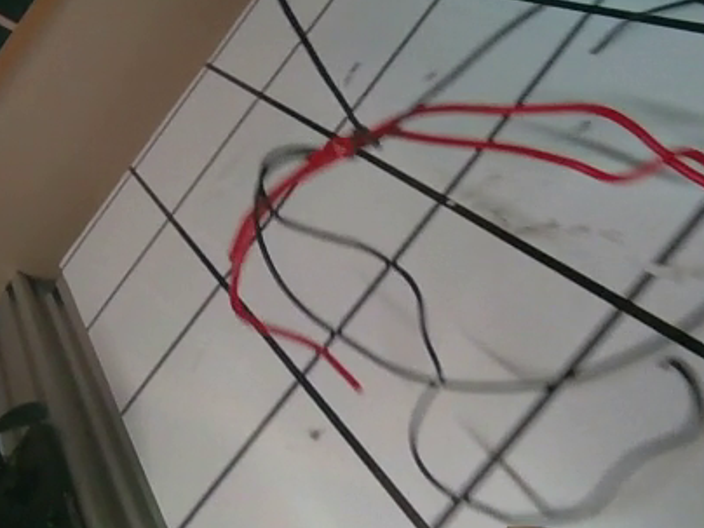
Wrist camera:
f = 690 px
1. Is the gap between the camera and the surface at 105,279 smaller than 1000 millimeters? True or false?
true
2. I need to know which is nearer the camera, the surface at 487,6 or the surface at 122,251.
surface at 487,6
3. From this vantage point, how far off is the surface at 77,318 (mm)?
480
